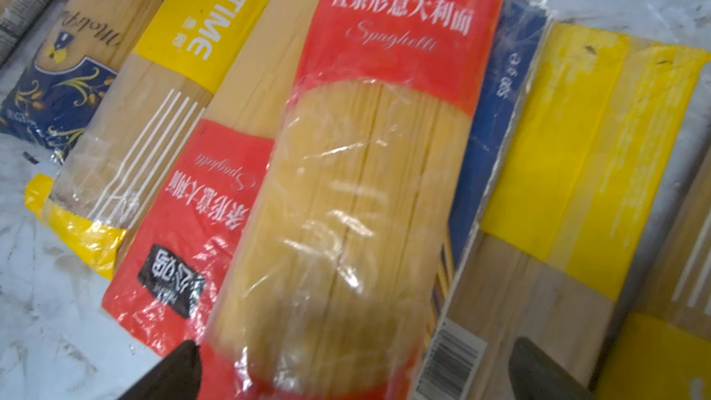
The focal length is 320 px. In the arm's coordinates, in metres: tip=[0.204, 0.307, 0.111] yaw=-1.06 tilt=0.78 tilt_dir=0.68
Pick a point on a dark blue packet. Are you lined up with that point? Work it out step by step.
Dark blue packet: pixel (507, 102)
Spot straight below the gripper: (359, 346)
Gap right in the image ≈ 0.070 m
Gap up in the image ≈ 0.097 m
Image right, in the arm's axes = (cos(yaw), sin(yaw)) = (cos(-1.06), sin(-1.06)) = (0.489, -0.872)
Image up, in the arm's axes = (-sin(yaw), cos(yaw)) = (0.872, 0.489)
Move = gap right × image right + gap up × image up = 0.070 × (0.489, -0.872) + 0.097 × (0.872, 0.489) = (0.119, -0.014) m
Target = tip + move = (0.204, 0.307) + (0.119, -0.014) = (0.323, 0.293) m
Distance to move = √(0.119² + (-0.014)²) = 0.120 m
Lined up (within 0.02 m)? 0.120 ≥ 0.02, so no
